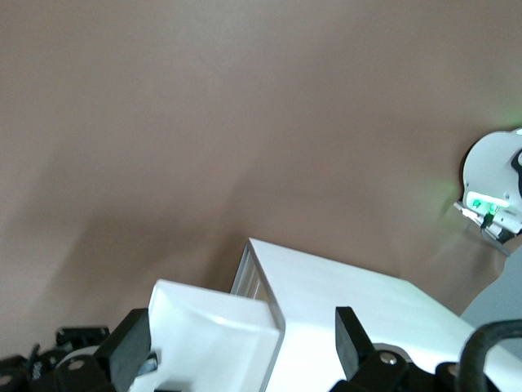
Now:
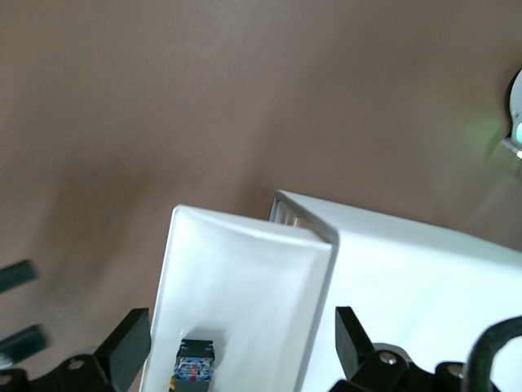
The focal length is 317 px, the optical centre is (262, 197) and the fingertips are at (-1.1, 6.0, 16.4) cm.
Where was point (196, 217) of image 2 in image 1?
[171, 296]
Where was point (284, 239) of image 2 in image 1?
[239, 326]
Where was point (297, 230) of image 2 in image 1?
[255, 305]
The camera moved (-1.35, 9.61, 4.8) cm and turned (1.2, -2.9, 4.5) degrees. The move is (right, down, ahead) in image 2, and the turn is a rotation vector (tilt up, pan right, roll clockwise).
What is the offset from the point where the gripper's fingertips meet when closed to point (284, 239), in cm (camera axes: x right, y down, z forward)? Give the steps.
Same point in image 1: (239, 326)
Lens distortion: small
With the camera's turn undone = (239, 326) rotated by (-1.2, 2.9, -4.5) degrees = (265, 334)
Disparity in y = 334 - 239 = 95 px
Pixels from centre = 334 - 197 = 137 px
Depth = (focal length * move down - pixels from centre * move ahead) / disparity = (317 * 9.61 - 137 * 4.8) / 95 = (3046.37 - 657.6) / 95 = 2388.77 / 95 = 25.1 cm
Right of the camera = (x - centre x) * depth / focal length = (284 - 262) * 25.1 / 317 = 1.7 cm
Down from the camera = (y - centre y) * depth / focal length = (239 - 197) * 25.1 / 317 = 3.3 cm
Offset = (right, down, depth) - fingertips = (1.7, 3.3, 25.1) - (-1.1, 6.0, 16.4) = (2.8, -2.7, 8.7) cm
Between the fingers? no
